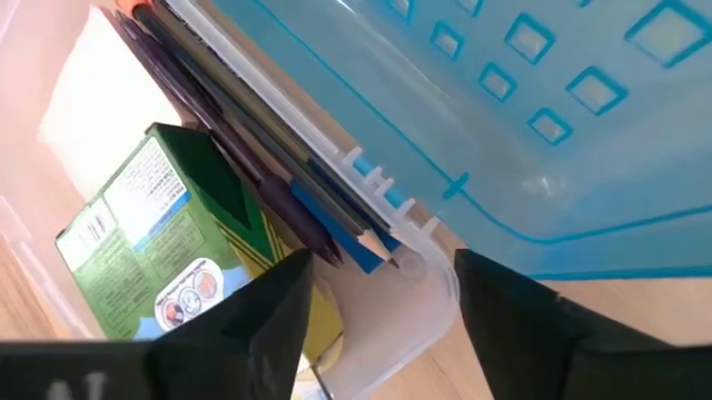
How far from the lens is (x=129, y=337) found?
13.1cm

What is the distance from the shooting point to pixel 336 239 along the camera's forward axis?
0.446ft

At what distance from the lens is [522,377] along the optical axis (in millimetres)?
73

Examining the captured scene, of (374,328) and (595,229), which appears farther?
(374,328)

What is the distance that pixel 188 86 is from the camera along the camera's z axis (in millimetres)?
145

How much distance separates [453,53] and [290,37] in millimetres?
65

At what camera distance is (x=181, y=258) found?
0.12m

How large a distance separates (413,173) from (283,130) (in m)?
0.05

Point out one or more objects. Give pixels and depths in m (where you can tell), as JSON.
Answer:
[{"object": "hinge", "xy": [373, 182]}, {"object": "green crayon box", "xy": [146, 245], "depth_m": 0.125}, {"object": "pencil", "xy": [240, 161], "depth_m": 0.139}]

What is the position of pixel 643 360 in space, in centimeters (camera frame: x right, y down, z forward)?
(3.7, 2.1, 4.5)

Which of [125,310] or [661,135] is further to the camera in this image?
[125,310]

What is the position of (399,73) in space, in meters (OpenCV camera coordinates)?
(0.017, -0.047, 0.131)

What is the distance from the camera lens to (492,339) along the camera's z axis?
0.09 m

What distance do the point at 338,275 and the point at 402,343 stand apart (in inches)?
1.43

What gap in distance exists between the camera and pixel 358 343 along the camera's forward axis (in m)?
0.14

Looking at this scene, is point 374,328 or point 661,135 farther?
point 374,328

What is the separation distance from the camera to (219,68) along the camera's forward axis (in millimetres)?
139

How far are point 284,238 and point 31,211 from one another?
18.3 cm
